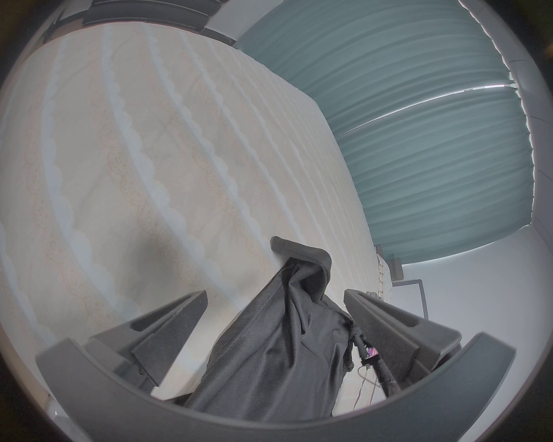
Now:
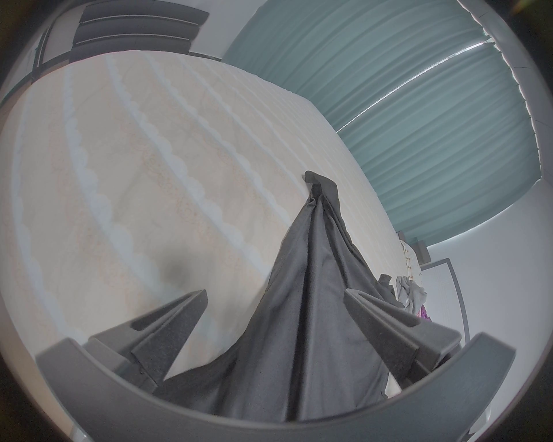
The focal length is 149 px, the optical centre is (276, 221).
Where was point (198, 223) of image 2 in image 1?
[158, 235]
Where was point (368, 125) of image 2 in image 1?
[368, 137]
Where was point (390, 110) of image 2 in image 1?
[393, 127]
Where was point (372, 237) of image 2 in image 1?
[348, 252]
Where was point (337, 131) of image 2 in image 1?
[335, 137]
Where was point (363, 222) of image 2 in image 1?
[342, 236]
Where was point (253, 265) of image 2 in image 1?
[211, 282]
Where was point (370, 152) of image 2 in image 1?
[364, 163]
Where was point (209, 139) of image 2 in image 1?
[187, 136]
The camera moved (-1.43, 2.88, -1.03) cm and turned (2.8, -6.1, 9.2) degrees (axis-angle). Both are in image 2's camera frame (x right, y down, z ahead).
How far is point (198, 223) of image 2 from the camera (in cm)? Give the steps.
Match in image 1: (158, 235)
Lens distortion: too large to triangulate
Depth ≈ 12.0 cm
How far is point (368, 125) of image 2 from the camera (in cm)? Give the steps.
Match in image 1: (368, 137)
Lens distortion: too large to triangulate
Depth ≈ 106.5 cm
